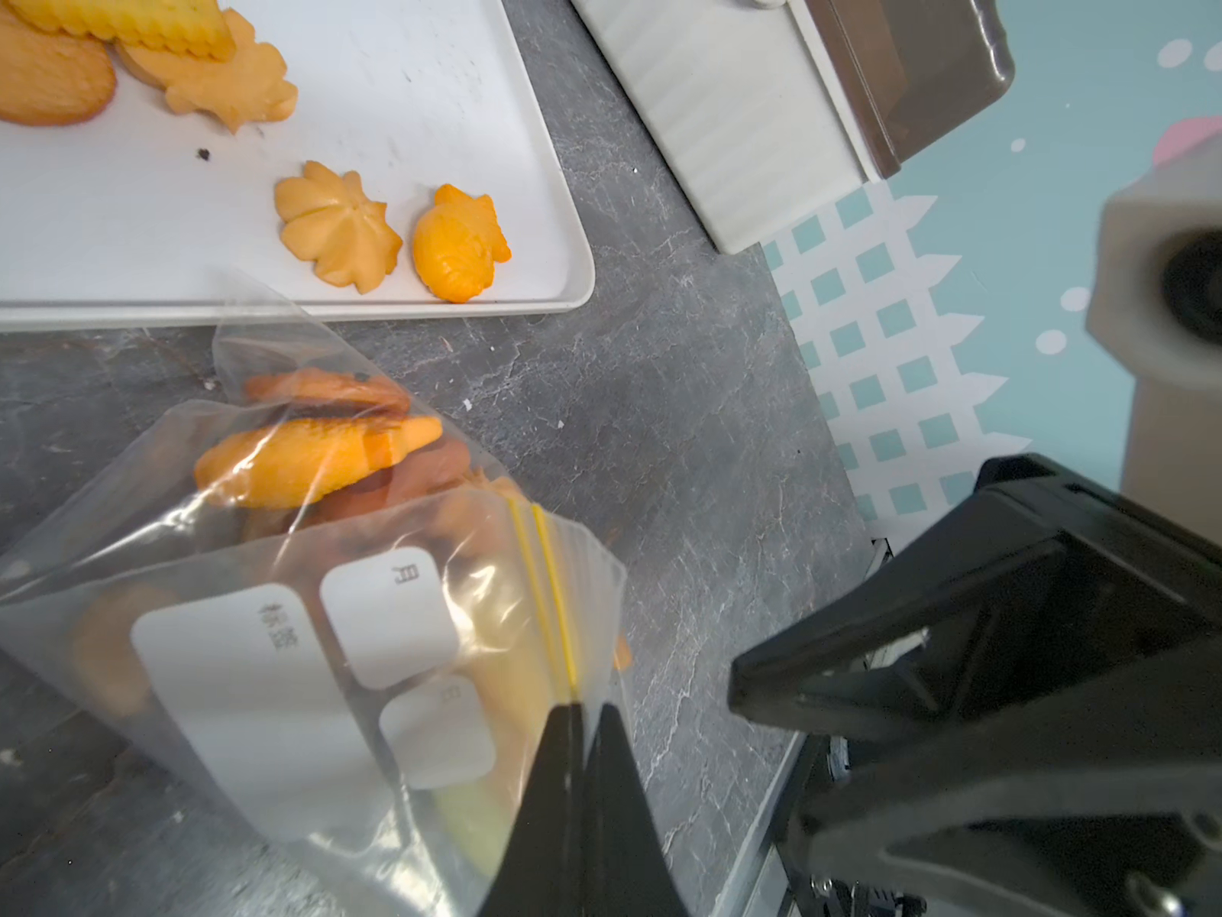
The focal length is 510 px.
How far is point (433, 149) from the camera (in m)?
0.232
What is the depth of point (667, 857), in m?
0.218
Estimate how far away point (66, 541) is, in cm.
11.2
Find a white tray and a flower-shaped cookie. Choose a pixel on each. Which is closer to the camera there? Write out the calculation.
White tray: pixel (3, 224), depth ~ 12.0 cm
Flower-shaped cookie: pixel (339, 234), depth ~ 17.5 cm
Comparison: 12.0 < 17.5
Answer: white tray
